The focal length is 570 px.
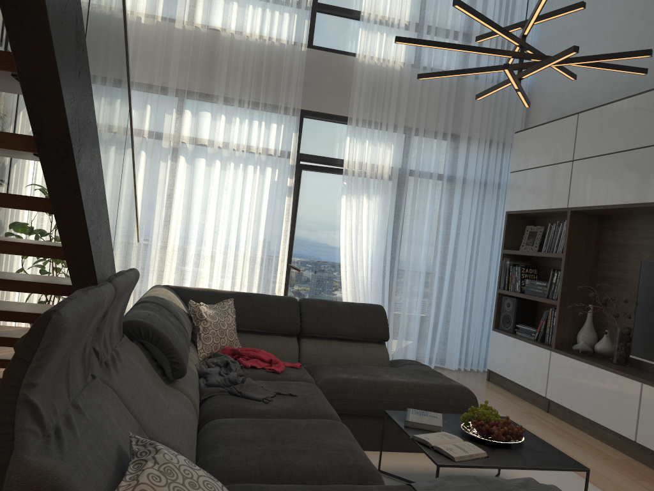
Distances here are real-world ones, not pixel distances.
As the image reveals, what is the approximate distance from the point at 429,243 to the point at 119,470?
15.9ft

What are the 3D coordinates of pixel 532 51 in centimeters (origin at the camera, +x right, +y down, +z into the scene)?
(98, -92, 269)

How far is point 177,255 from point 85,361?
377cm

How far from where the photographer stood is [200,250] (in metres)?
5.36

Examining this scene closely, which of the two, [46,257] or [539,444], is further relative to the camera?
[539,444]

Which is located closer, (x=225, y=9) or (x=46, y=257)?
(x=46, y=257)

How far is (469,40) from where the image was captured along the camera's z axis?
5.96 metres

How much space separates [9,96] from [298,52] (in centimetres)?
254

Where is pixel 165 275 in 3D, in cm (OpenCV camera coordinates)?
(-152, 28, 532)

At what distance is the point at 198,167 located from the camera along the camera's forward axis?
5448 mm

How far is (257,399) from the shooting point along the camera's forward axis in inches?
104

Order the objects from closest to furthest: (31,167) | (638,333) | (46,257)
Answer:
(46,257) → (638,333) → (31,167)

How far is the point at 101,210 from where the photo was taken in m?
2.16

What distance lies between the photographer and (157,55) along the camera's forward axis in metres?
5.22

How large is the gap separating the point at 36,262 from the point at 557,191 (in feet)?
14.7

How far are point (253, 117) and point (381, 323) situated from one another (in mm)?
2599

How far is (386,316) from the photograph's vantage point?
4.10 m

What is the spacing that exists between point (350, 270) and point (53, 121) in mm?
4107

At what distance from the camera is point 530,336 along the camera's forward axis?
5103 millimetres

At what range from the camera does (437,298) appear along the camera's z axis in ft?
19.6

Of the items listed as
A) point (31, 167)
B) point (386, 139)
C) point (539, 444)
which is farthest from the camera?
point (386, 139)

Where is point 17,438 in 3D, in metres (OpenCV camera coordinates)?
(-0.59, 0.37, 1.07)

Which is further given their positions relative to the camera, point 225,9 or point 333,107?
point 333,107
